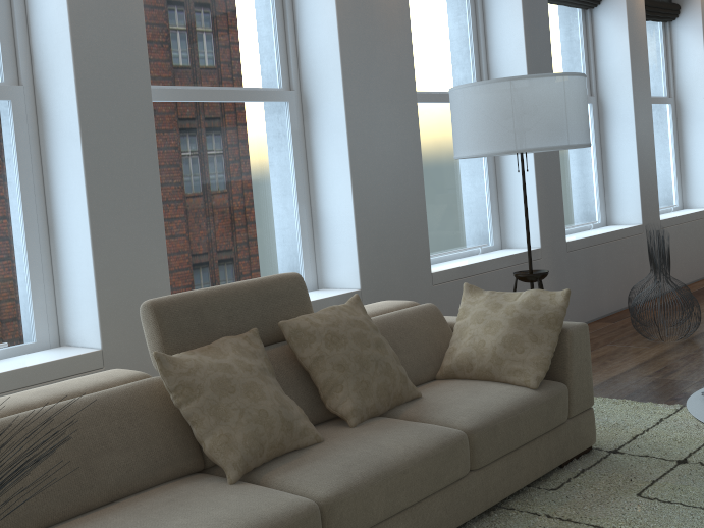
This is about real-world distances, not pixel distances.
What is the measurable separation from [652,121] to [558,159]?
185 cm

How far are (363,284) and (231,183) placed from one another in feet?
3.13

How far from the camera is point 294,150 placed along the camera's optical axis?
521 centimetres

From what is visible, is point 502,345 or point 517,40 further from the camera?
point 517,40

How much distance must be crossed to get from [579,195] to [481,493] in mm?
5025

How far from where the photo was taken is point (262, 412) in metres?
3.01

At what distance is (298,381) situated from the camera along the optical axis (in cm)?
345

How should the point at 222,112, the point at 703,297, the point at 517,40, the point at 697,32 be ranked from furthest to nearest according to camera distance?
the point at 697,32 → the point at 703,297 → the point at 517,40 → the point at 222,112

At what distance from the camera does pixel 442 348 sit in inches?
163

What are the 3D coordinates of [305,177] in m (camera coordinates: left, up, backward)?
(0.28, 0.51, -5.28)

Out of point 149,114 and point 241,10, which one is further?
point 241,10

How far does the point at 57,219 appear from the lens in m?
3.93

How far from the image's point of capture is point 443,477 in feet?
10.4

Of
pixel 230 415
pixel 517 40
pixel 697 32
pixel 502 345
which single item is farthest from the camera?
pixel 697 32

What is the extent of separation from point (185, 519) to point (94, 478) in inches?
13.9

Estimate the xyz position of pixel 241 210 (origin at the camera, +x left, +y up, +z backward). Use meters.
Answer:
(0.60, 0.29, -4.90)

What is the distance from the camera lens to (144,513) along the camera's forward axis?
8.61 feet

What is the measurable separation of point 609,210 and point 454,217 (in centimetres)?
243

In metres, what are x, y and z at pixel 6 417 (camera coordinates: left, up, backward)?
(1.03, -0.46, -2.67)

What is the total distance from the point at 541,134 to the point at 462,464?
1.84 metres

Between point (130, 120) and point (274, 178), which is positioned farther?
point (274, 178)

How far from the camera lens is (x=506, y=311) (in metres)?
3.99

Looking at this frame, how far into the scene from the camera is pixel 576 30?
26.3 feet
